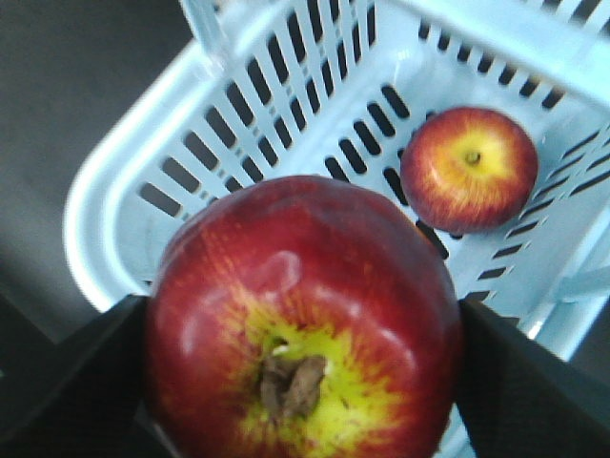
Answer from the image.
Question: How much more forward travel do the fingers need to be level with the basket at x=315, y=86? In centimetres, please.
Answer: Roughly 22.2 cm ahead of the tips.

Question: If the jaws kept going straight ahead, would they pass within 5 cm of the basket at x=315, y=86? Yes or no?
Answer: Yes.

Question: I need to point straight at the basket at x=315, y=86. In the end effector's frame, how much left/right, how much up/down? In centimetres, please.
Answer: The gripper should go 0.7 cm right and 3.7 cm up.

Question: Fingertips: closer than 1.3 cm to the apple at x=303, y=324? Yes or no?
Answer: No.

